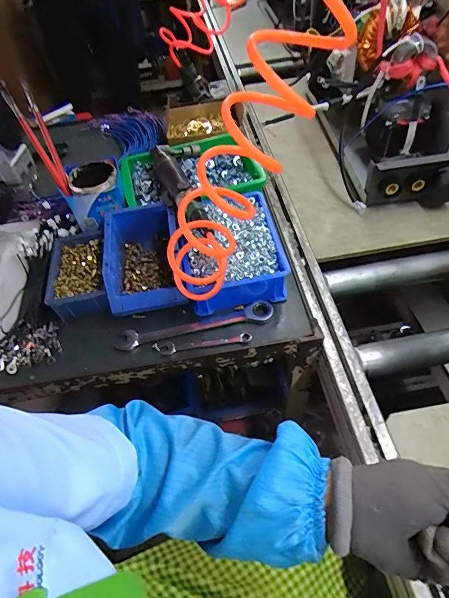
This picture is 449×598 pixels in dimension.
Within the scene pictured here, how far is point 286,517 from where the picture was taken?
11.20 inches

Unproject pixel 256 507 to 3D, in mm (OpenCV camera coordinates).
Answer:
(24, 160, 288)

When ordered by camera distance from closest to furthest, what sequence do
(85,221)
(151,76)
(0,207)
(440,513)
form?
(440,513), (85,221), (0,207), (151,76)

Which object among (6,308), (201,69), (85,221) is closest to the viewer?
(6,308)

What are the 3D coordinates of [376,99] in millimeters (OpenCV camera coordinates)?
(291, -383, 721)

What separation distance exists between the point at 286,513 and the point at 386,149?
27.16 inches

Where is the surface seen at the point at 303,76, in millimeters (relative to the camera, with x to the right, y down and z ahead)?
(198, -560, 944)

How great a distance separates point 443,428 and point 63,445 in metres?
0.423

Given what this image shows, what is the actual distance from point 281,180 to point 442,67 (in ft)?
1.065

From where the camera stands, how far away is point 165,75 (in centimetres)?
201.1

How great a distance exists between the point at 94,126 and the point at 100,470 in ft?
2.934

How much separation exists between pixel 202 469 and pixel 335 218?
526 mm

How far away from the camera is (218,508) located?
1.027 ft

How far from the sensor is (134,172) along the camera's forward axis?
69.6 centimetres

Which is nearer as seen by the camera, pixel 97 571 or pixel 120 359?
pixel 97 571

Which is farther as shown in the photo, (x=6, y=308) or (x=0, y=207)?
(x=0, y=207)

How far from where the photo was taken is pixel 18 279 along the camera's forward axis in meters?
0.646

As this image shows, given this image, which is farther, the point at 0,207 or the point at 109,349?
the point at 0,207

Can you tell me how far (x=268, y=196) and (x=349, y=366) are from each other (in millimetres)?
386

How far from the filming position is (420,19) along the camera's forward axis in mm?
668

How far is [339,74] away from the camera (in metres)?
0.807

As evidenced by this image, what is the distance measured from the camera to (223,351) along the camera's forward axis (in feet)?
1.711

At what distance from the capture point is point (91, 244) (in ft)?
2.071
